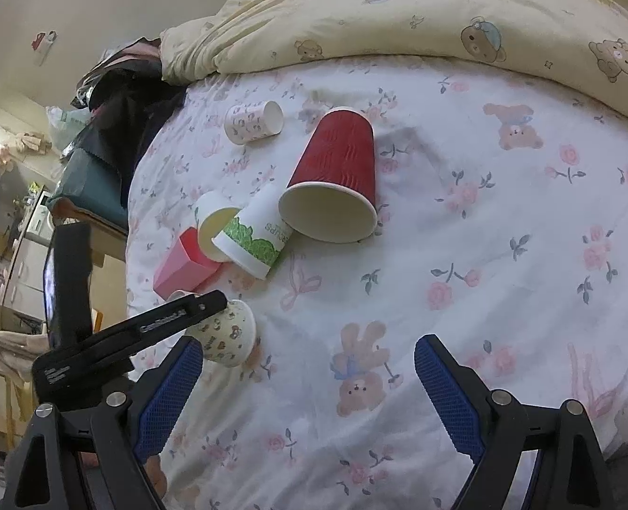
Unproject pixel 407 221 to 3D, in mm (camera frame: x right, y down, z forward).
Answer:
(84, -30, 251)

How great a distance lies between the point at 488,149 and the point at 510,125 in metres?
0.04

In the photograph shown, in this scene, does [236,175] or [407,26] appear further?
[236,175]

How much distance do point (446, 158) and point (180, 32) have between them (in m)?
1.21

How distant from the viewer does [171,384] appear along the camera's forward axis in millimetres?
82

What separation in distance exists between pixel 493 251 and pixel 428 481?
180 millimetres

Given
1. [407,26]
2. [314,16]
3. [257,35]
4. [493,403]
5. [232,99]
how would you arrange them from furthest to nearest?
1. [232,99]
2. [257,35]
3. [314,16]
4. [407,26]
5. [493,403]

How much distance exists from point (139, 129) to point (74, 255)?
36.46 inches

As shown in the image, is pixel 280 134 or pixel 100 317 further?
pixel 100 317

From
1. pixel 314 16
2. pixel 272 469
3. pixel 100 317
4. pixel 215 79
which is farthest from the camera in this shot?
pixel 100 317

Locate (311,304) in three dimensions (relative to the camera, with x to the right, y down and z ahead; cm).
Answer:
(-0.3, 4.7, 27.3)

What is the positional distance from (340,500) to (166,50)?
1374mm

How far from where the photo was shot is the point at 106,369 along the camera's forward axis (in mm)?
118

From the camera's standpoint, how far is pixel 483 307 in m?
0.18

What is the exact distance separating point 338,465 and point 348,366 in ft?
0.28

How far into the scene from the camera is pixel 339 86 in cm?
35.7

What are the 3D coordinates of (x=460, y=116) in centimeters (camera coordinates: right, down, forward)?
(14.8, -14.0, 24.2)

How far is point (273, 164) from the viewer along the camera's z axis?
1.287 feet

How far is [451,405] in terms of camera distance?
0.08m

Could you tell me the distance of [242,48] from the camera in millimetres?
492

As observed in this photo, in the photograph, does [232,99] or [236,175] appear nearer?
[236,175]

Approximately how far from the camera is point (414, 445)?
0.17m

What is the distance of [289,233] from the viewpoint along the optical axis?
0.977 ft
